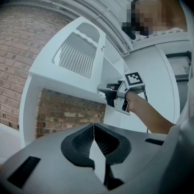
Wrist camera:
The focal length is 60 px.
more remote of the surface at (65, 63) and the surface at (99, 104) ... surface at (99, 104)
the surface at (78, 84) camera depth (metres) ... 0.219
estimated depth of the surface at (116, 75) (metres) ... 0.612
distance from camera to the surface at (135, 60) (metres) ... 1.088
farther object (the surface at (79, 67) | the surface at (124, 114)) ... surface at (124, 114)
